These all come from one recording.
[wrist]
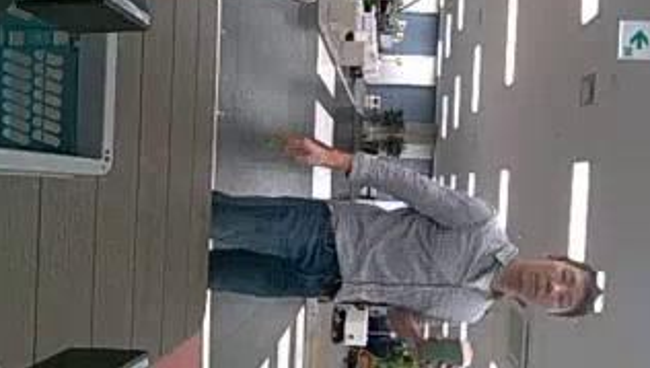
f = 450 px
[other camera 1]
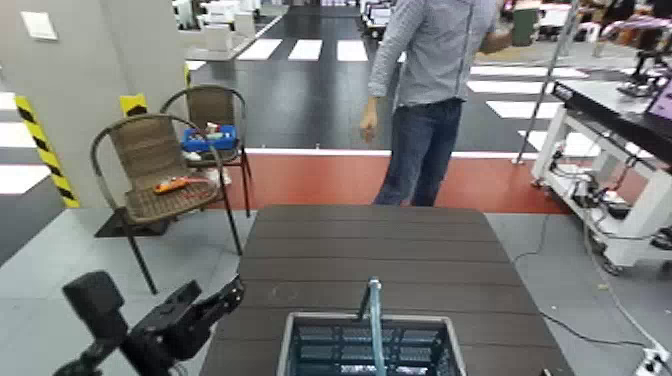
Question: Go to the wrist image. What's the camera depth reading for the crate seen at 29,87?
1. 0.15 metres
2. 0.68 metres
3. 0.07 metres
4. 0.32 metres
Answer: 4. 0.32 metres

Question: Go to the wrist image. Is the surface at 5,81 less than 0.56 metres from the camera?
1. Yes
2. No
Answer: 1. Yes

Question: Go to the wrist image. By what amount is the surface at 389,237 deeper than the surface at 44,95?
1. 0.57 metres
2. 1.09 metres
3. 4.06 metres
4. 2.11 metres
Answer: 2. 1.09 metres

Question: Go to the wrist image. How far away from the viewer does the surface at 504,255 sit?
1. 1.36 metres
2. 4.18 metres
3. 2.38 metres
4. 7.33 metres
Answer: 1. 1.36 metres

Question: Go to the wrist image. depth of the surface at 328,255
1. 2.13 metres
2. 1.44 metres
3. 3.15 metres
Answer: 2. 1.44 metres

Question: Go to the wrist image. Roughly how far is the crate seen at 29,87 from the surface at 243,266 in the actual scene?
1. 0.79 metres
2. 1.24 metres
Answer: 2. 1.24 metres

